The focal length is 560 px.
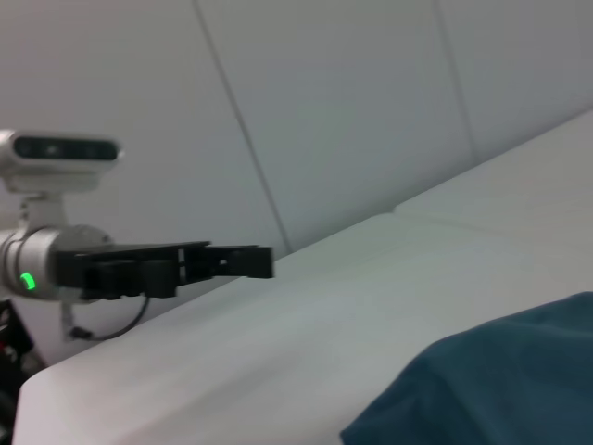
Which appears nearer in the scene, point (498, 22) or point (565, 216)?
point (565, 216)

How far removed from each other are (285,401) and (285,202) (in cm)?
47.0

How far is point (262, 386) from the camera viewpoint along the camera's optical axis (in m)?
0.535

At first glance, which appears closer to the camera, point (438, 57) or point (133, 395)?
point (133, 395)

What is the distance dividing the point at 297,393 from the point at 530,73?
2.633 feet

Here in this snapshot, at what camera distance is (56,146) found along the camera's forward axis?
41.7 centimetres

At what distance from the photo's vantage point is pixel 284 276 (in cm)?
79.9

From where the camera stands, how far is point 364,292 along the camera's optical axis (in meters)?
0.655

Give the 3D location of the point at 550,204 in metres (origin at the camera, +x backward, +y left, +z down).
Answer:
(-0.718, -0.316, -0.026)

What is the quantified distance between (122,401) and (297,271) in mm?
298

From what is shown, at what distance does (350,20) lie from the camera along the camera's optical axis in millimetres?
902

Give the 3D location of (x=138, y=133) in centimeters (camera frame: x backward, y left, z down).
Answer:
(-81.9, 23.7, -13.2)

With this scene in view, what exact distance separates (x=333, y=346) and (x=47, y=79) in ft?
1.745

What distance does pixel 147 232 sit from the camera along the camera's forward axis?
0.850m

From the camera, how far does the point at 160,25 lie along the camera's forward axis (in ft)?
2.636

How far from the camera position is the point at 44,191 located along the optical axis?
17.04 inches

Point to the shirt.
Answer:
(500,379)

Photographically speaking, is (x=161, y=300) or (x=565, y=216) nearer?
(x=565, y=216)
